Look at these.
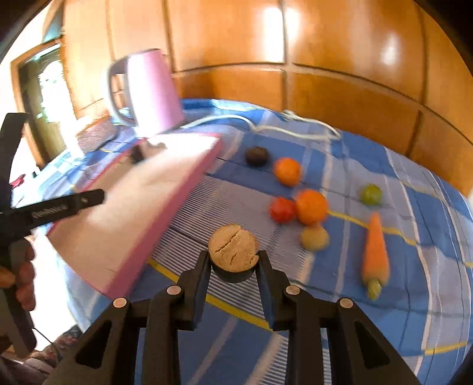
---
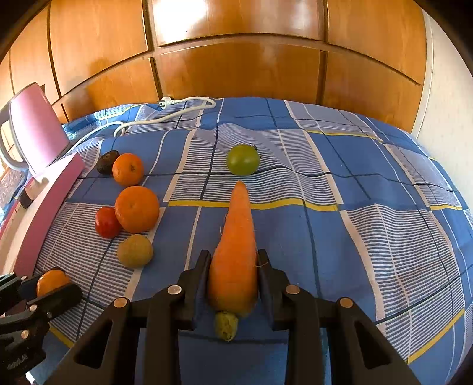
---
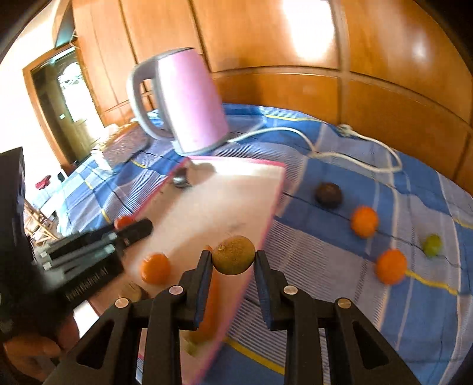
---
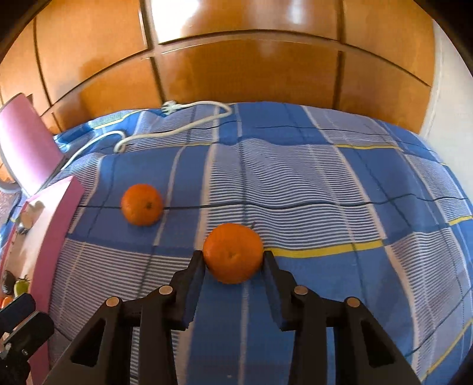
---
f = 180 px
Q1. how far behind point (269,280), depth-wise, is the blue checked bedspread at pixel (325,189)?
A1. 0.08 m

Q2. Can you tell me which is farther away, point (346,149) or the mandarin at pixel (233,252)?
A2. Point (346,149)

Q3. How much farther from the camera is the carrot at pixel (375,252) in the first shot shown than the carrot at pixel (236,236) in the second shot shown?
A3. 0.03 m

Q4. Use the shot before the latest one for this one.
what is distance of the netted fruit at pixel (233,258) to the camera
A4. 0.11 m

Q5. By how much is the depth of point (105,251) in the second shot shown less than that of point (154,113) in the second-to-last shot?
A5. 0.55 m

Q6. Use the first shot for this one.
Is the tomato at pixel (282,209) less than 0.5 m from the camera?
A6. Yes

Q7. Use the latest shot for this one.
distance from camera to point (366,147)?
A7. 0.22 m

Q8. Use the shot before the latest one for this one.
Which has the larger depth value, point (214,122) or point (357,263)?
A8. Point (214,122)

